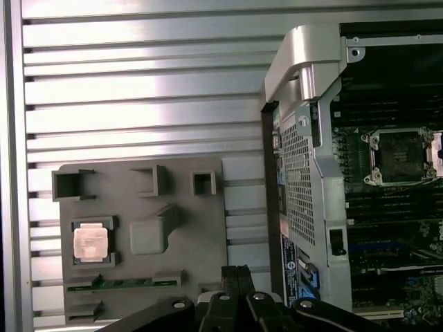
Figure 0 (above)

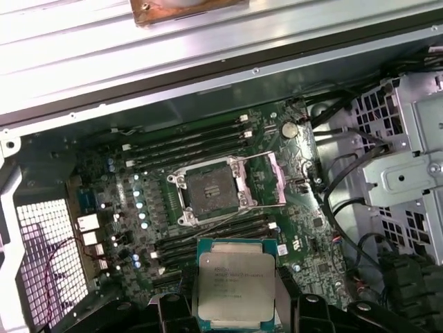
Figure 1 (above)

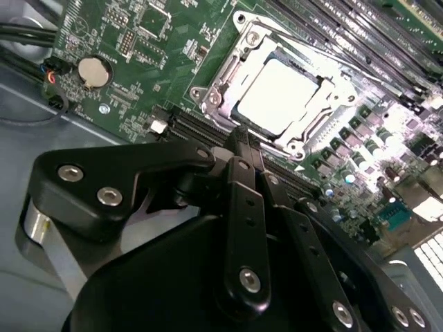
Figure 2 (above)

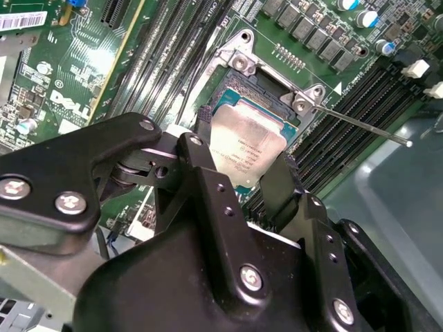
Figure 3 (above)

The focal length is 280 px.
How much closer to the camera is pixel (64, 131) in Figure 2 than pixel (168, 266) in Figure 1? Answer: 0.152 meters
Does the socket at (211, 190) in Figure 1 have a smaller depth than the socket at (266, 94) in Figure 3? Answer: No
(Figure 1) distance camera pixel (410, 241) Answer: Roughly 0.309 meters
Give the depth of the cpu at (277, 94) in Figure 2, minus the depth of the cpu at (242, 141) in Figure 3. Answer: 0.037 meters
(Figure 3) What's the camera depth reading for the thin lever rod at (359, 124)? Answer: Roughly 0.132 meters
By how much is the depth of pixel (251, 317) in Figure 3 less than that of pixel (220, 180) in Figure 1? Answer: 0.287 meters
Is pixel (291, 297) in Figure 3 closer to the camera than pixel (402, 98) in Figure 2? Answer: Yes
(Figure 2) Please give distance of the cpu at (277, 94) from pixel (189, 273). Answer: Roughly 0.146 meters
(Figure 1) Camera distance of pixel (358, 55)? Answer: Roughly 0.212 meters
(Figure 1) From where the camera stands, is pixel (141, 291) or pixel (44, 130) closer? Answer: Pixel (44, 130)
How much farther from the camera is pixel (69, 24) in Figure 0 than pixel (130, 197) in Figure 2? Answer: 0.303 meters
